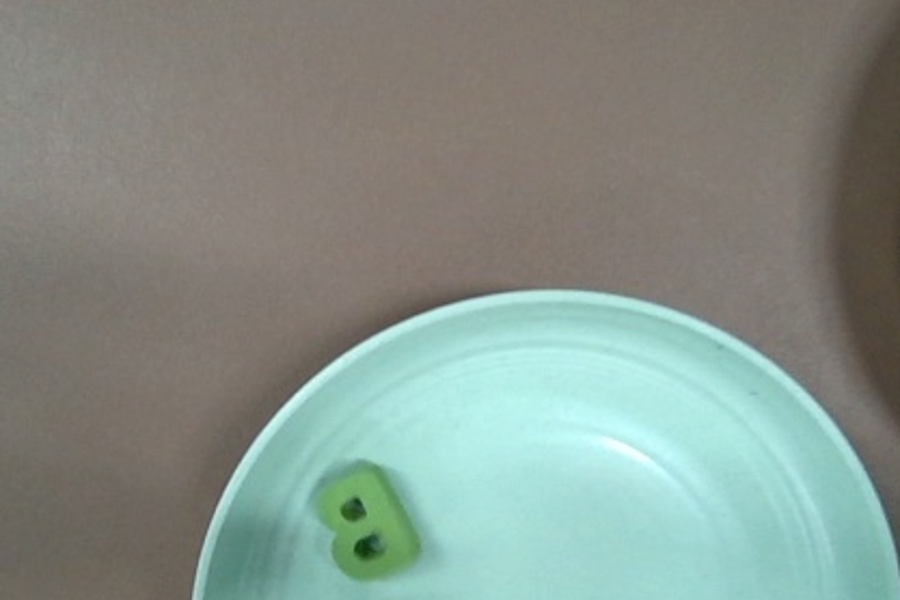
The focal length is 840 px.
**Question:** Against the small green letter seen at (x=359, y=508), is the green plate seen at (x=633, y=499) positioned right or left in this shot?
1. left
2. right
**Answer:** 2

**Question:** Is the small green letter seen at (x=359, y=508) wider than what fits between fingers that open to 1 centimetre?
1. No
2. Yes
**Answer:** 2

